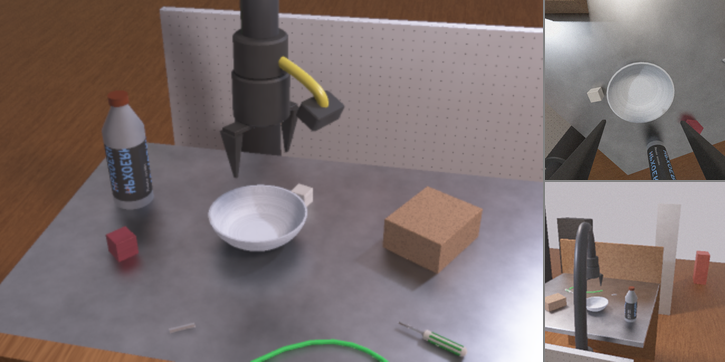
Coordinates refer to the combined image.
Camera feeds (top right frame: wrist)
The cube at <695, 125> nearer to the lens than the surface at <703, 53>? no
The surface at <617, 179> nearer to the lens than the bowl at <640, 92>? no
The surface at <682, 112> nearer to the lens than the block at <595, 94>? no
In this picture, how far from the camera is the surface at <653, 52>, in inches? It's about 8.1in away.
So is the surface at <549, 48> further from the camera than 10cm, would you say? yes
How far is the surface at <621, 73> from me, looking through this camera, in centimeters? Maybe 19.7cm.
